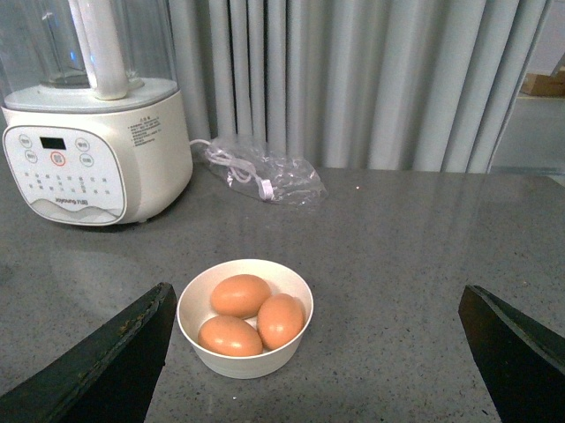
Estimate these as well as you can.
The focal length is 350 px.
Query: Please report the up or down distance, in the wrist camera image, between the gripper's pointing line and the white bowl located at (295, 338).
Result: Down 16.1 centimetres.
Query: Depth to the white bowl located at (295, 338), please.
Result: About 28.6 centimetres.
